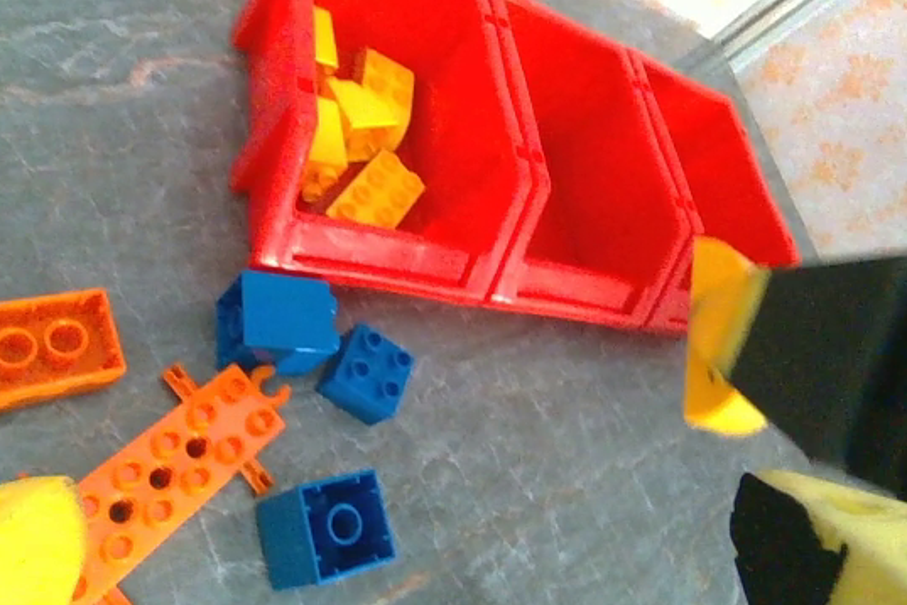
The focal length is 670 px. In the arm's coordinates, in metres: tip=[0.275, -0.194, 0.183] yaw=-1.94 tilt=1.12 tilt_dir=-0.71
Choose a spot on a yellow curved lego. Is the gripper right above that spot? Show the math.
Yellow curved lego: pixel (716, 337)
Spot straight below the gripper: (114, 601)
Gap right in the image ≈ 0.125 m
Gap up in the image ≈ 0.067 m
Image right, in the arm's axes = (cos(yaw), sin(yaw)) = (cos(-1.94), sin(-1.94)) = (-0.361, -0.933)
Image up, in the arm's axes = (-sin(yaw), cos(yaw)) = (0.933, -0.361)
Move = gap right × image right + gap up × image up = 0.125 × (-0.361, -0.933) + 0.067 × (0.933, -0.361) = (0.017, -0.141) m
New position = tip + move = (0.275, -0.194) + (0.017, -0.141) = (0.292, -0.335) m
Length of the move = √(0.017² + (-0.141)²) = 0.142 m
Lined up (within 0.02 m)? 0.142 ≥ 0.02, so no
